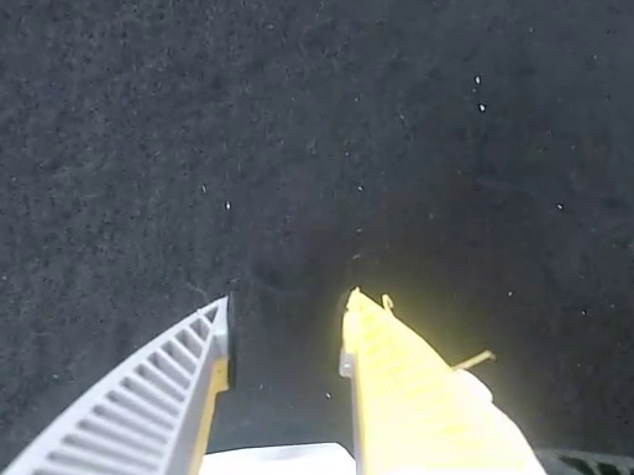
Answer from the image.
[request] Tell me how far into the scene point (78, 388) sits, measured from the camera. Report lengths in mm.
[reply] 164
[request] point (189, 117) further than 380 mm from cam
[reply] no
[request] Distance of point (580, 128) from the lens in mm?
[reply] 208
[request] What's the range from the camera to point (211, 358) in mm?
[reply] 110
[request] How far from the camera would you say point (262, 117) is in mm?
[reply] 186
